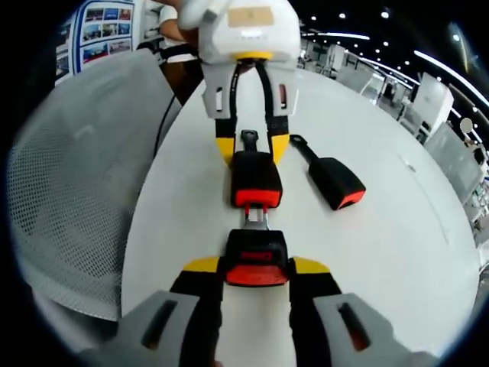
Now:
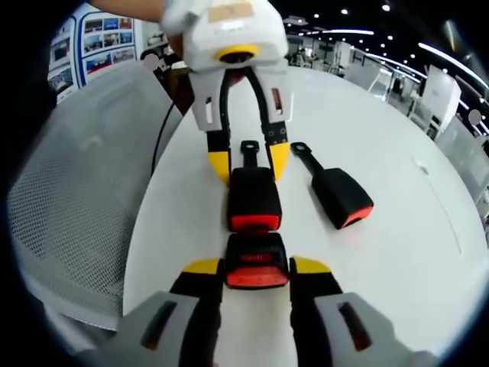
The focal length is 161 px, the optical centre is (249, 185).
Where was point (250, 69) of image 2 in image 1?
[261, 65]
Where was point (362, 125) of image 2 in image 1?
[353, 123]
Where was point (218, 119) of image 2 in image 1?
[227, 108]
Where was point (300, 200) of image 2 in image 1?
[298, 185]
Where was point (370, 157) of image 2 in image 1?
[361, 151]
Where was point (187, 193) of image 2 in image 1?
[189, 176]
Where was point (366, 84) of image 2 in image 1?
[358, 87]
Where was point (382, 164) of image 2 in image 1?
[372, 158]
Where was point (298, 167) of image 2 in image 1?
[295, 155]
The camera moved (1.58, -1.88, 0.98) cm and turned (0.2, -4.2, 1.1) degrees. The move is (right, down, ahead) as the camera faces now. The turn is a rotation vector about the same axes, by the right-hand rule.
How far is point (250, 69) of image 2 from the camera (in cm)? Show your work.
Same point in image 1: (261, 65)
Lens distortion: too large to triangulate
Estimated depth: about 12.3 cm
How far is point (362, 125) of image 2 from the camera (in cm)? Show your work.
Same point in image 1: (353, 123)
Lens distortion: too large to triangulate
Estimated depth: about 34.4 cm
